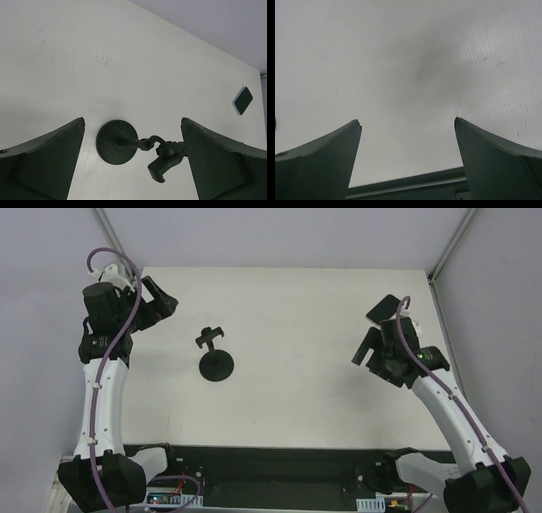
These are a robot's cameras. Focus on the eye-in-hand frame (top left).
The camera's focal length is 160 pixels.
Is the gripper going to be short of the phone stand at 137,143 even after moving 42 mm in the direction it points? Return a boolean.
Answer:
true
